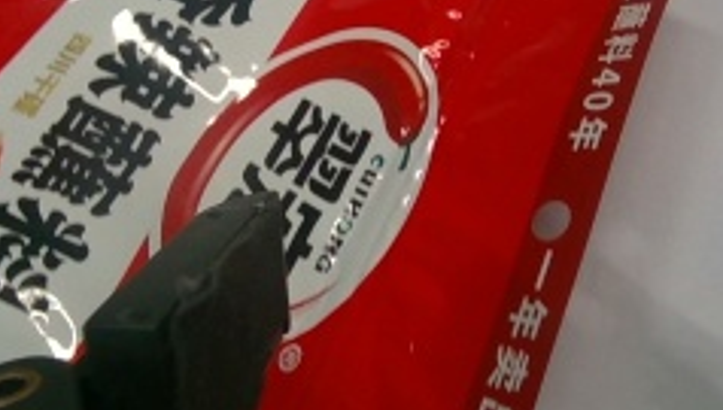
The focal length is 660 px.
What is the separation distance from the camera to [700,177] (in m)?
0.135

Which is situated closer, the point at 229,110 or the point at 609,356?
the point at 609,356

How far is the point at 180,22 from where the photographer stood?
188mm

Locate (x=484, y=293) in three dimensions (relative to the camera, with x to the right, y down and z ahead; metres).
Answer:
(0.023, 0.016, 0.122)

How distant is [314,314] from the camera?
142 millimetres

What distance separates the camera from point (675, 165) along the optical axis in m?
0.138

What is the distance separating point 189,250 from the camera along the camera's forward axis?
0.278 feet

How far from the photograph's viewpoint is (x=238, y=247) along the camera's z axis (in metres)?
0.085

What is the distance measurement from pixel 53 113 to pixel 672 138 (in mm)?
152

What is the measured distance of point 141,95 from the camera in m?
0.180

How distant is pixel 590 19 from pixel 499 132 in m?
0.032

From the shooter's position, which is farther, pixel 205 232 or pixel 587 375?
pixel 587 375

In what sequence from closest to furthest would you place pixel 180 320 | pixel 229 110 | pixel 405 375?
pixel 180 320 → pixel 405 375 → pixel 229 110

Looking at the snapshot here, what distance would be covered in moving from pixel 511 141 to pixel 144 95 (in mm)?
99

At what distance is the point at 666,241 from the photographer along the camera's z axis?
0.131 meters

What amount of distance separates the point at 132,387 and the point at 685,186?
0.115m

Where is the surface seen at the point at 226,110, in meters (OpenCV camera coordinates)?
(-0.034, -0.024, 0.176)

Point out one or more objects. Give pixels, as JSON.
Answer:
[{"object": "pouch", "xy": [287, 189]}]
